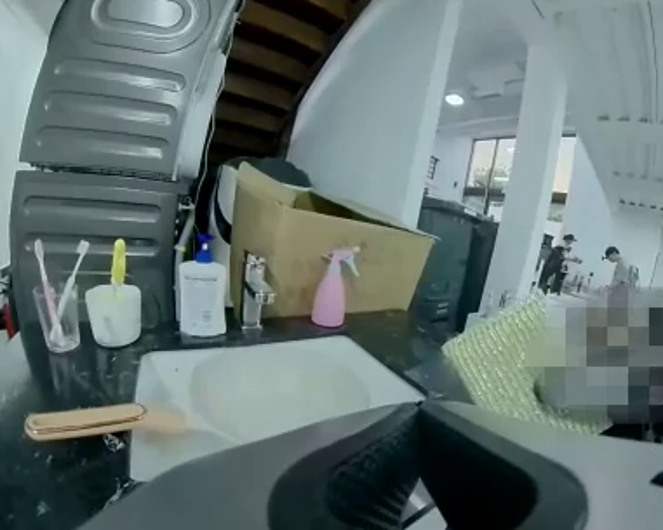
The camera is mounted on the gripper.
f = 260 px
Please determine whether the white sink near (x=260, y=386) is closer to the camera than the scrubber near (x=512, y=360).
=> no
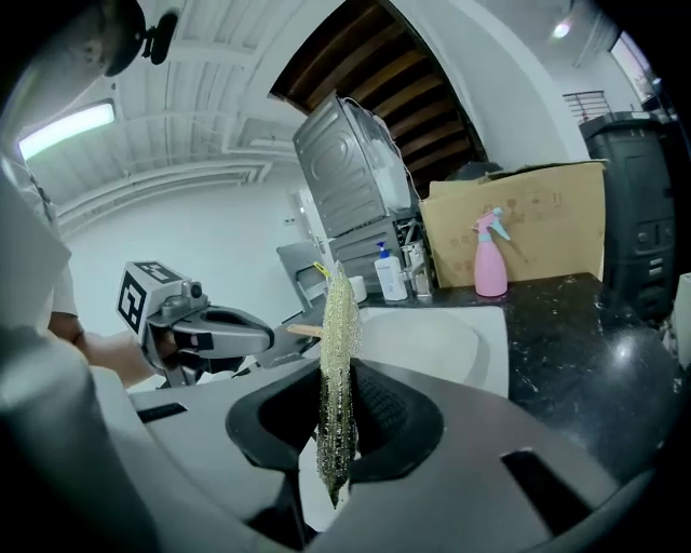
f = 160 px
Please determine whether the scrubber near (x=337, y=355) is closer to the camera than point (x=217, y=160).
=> yes
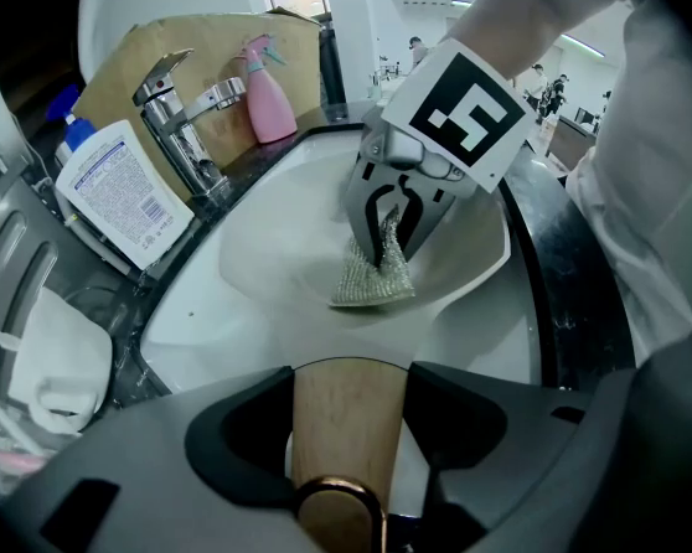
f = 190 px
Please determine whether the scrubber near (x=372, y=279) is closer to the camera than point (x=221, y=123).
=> yes
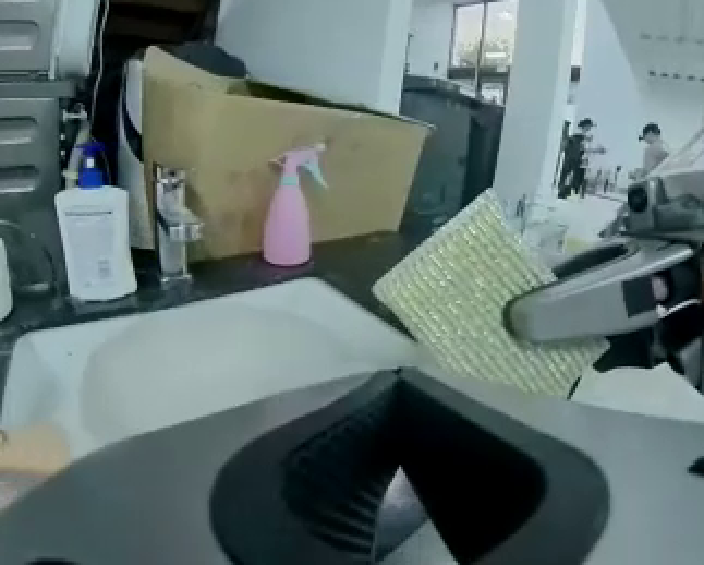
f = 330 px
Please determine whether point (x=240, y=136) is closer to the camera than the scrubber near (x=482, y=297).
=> no
